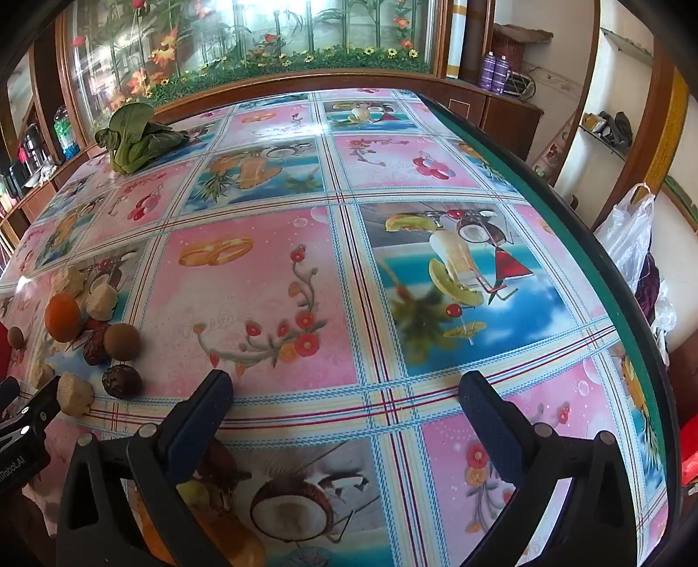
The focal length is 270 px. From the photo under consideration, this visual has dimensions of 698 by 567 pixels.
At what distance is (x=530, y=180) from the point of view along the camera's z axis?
228 millimetres

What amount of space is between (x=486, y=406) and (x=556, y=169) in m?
1.30

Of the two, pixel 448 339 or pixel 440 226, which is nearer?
pixel 448 339

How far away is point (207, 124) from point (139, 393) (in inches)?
16.40

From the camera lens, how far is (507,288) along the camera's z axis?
0.14 m

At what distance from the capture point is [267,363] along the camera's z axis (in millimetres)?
118

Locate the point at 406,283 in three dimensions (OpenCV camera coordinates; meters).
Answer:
(0.034, -0.006, 0.147)

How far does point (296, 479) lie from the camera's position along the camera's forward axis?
0.288ft

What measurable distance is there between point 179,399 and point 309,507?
0.255 ft

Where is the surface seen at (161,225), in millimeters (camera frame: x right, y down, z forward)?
(-154, -58, 181)

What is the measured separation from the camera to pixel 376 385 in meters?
0.11

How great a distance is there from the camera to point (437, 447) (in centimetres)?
9.5

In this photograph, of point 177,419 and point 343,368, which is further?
point 343,368

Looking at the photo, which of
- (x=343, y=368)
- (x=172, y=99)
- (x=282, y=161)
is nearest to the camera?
(x=343, y=368)

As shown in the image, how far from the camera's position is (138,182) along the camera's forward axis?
241 millimetres

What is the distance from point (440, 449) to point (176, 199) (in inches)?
10.76

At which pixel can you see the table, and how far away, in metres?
(279, 279), 0.147 metres

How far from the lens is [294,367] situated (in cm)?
11.7
